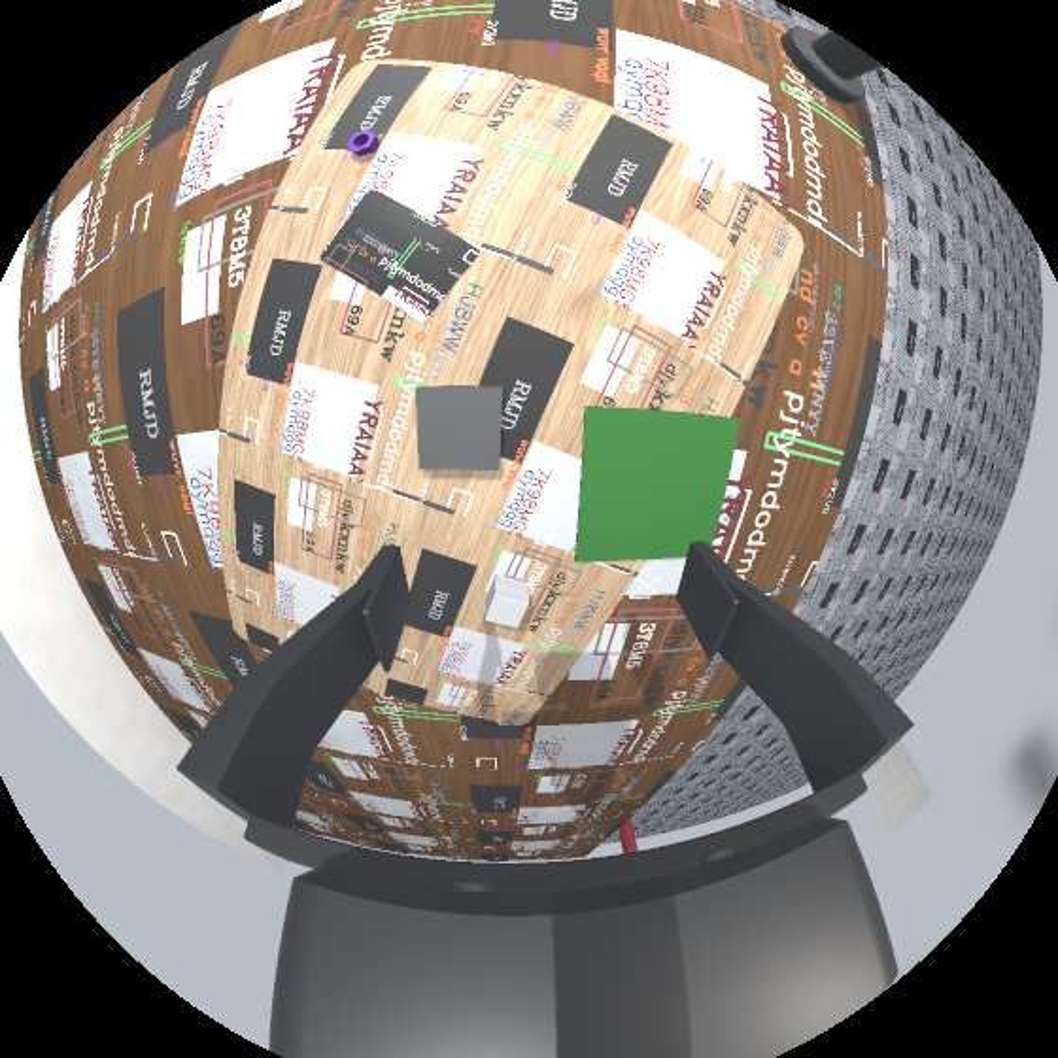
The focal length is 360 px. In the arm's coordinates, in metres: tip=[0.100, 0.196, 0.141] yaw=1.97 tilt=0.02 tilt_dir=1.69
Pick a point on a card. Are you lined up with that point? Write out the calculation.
Card: at (399, 254)
Where the gripper would land: (529, 460)
Offset right in the picture ≈ -0.076 m
Offset up in the picture ≈ 0.131 m
Picture right, in the arm's axes = (cos(yaw), sin(yaw)) = (cos(1.97), sin(1.97)) = (-0.389, 0.921)
Picture up, in the arm's axes = (-sin(yaw), cos(yaw)) = (-0.921, -0.389)
Move = offset right × picture right + offset up × picture up = -0.076 × (-0.389, 0.921) + 0.131 × (-0.921, -0.389) = (-0.091, -0.121) m
Target = tip + move = (0.100, 0.196) + (-0.091, -0.121) = (0.009, 0.075) m
Length of the move = √((-0.091)² + (-0.121)²) = 0.151 m
Lined up (within 0.02 m)? 0.151 ≥ 0.02, so no
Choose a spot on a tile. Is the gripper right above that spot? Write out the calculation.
Tile: at (460, 427)
Where the gripper would land: (529, 460)
Offset right in the picture ≈ -0.041 m
Offset up in the picture ≈ 0.024 m
Picture right, in the arm's axes = (cos(yaw), sin(yaw)) = (cos(1.97), sin(1.97)) = (-0.389, 0.921)
Picture up, in the arm's axes = (-sin(yaw), cos(yaw)) = (-0.921, -0.389)
Move = offset right × picture right + offset up × picture up = -0.041 × (-0.389, 0.921) + 0.024 × (-0.921, -0.389) = (-0.006, -0.047) m
Target = tip + move = (0.100, 0.196) + (-0.006, -0.047) = (0.094, 0.149) m
Length of the move = √((-0.006)² + (-0.047)²) = 0.047 m
Lined up (within 0.02 m)? 0.047 ≥ 0.02, so no
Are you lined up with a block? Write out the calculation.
Block: at (507, 601)
Where the gripper would land: (529, 460)
Offset right in the picture ≈ -0.016 m
Offset up in the picture ≈ -0.092 m
Picture right, in the arm's axes = (cos(yaw), sin(yaw)) = (cos(1.97), sin(1.97)) = (-0.389, 0.921)
Picture up, in the arm's axes = (-sin(yaw), cos(yaw)) = (-0.921, -0.389)
Move = offset right × picture right + offset up × picture up = -0.016 × (-0.389, 0.921) + (-0.092) × (-0.921, -0.389) = (0.091, 0.021) m
Target = tip + move = (0.100, 0.196) + (0.091, 0.021) = (0.191, 0.217) m
Length of the move = √(0.091² + 0.021²) = 0.093 m
Lined up (within 0.02 m)? 0.093 ≥ 0.02, so no
